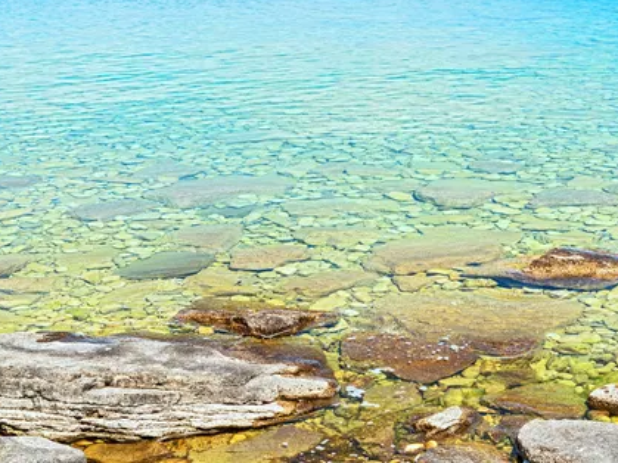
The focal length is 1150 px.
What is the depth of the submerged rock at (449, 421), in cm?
604.7
